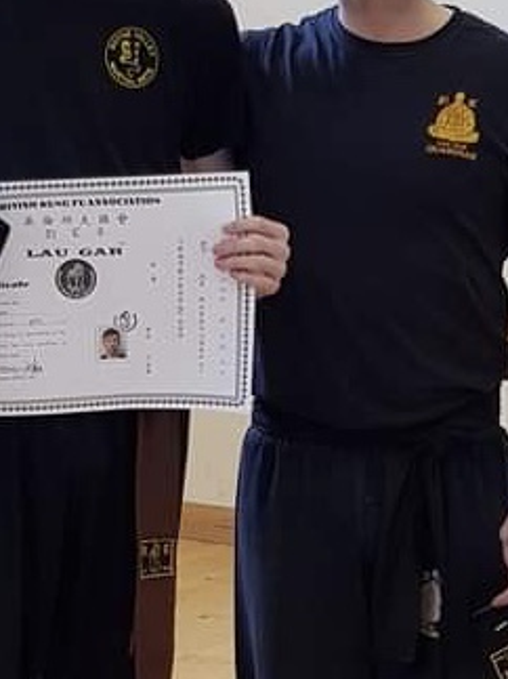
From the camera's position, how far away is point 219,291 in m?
2.14

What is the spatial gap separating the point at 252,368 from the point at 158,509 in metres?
0.20

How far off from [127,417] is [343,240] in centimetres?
31

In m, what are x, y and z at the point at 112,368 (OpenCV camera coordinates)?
(-0.15, 0.03, 2.13)

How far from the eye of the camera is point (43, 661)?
219 cm

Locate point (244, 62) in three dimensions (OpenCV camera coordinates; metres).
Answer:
(-0.01, -0.32, 2.27)

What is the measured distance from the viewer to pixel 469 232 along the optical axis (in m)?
2.22

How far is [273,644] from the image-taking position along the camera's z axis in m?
2.33

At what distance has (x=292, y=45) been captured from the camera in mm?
2277

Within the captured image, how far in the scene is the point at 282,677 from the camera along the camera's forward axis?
2.33 meters

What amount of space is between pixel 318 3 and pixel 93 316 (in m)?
3.19

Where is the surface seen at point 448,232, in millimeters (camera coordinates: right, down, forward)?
(217, -119, 2212)

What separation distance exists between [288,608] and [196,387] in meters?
0.33

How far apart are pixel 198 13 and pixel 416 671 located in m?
0.80

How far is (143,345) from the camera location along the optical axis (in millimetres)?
2141

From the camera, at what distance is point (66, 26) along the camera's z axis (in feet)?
6.79

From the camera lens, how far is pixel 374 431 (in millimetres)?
2255

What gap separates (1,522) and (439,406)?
0.52m
